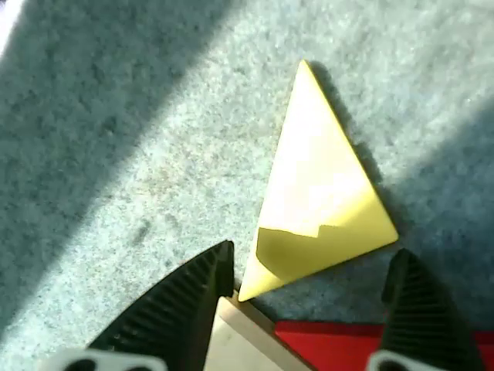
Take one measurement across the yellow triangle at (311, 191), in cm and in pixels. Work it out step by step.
Physical size ≈ 4.3 cm
Endpoints: (269, 180), (385, 210)
Size in the image = √((385 − 269)² + (210 − 180)²) = 120 px
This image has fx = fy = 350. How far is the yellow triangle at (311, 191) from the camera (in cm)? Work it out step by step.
Distance = focal length × physical size ÷ size in the image = 350 × 4.3 ÷ 120 = 12.5 cm
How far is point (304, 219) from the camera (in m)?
0.132
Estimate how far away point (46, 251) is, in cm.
16.8
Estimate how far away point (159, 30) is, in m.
0.125
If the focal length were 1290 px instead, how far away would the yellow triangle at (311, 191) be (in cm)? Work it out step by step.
Distance = focal length × physical size ÷ size in the image = 1290 × 4.3 ÷ 120 = 46.2 cm
